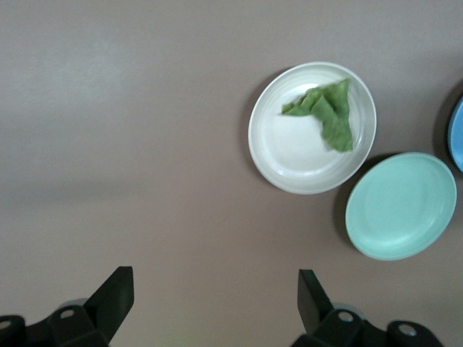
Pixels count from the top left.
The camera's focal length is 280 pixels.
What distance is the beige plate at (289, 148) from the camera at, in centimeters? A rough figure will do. Roughly 45 centimeters from the viewpoint.
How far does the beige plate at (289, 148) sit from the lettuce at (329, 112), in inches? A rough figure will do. They're about 3 inches apart.
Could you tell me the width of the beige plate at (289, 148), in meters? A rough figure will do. The beige plate at (289, 148): about 0.20 meters.
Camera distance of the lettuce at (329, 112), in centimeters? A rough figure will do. Depth: 41 centimeters.
